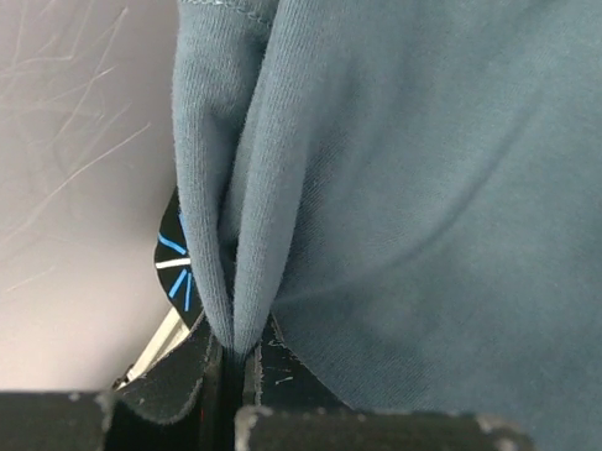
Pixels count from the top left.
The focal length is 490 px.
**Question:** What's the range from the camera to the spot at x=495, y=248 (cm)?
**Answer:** 18.2 centimeters.

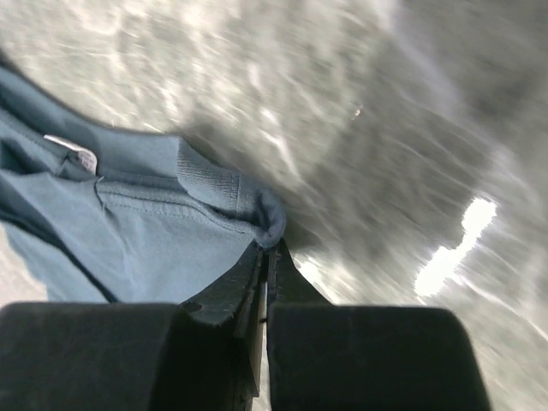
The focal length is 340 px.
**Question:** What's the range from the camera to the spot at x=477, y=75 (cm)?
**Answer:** 8.6 centimeters.

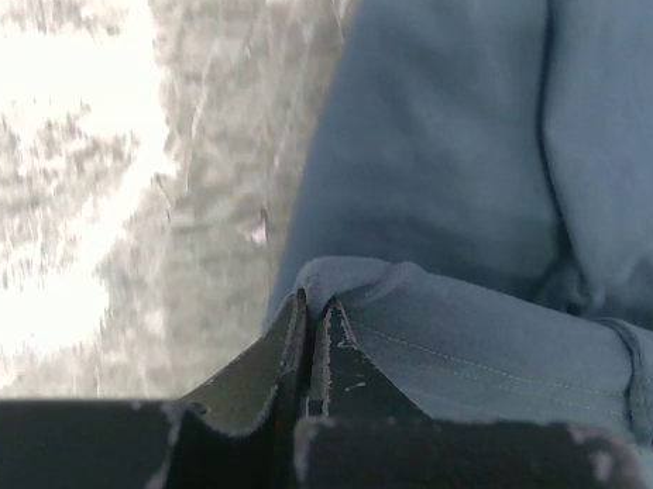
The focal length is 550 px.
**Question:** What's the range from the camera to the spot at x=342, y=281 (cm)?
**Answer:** 14.4 centimeters.

